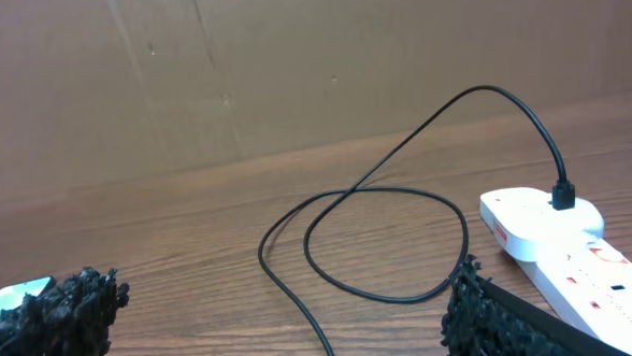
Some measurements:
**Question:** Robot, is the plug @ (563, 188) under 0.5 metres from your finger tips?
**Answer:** Yep.

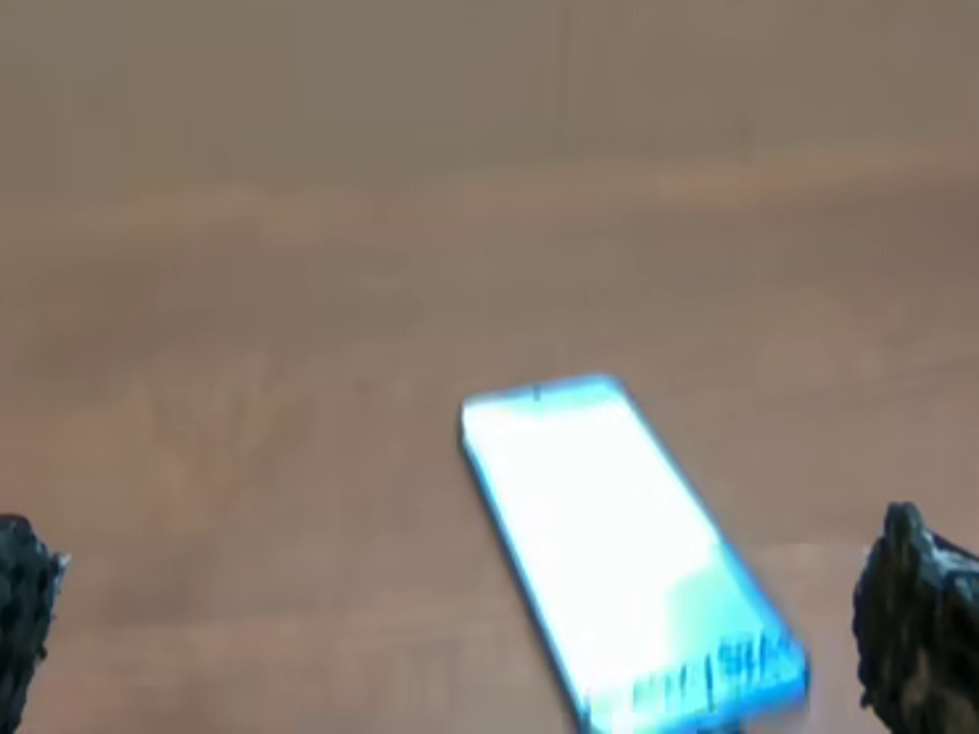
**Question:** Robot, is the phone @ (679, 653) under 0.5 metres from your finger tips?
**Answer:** Yep.

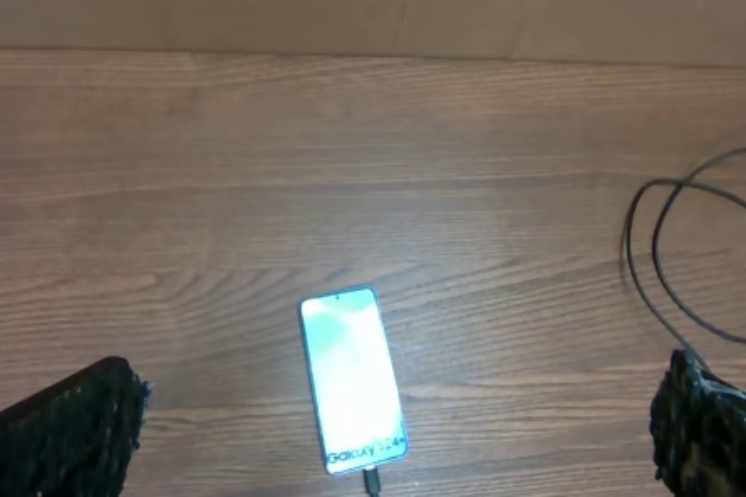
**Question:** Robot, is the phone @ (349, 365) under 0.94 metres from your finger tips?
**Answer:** Yep.

